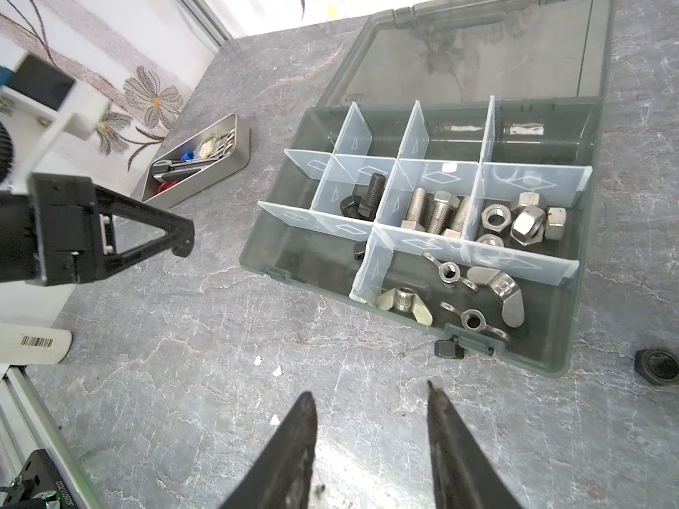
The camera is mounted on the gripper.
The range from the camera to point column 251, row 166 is 45.3 centimeters.
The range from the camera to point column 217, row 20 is 65.1 centimeters.
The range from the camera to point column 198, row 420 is 33.9 centimeters.
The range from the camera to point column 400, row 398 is 24.2 centimeters.
